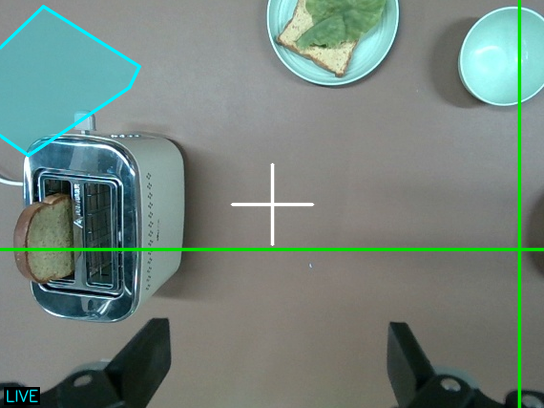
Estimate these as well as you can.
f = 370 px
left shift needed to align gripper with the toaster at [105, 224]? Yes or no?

Yes.

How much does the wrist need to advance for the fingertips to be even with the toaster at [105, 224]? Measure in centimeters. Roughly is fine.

33cm.

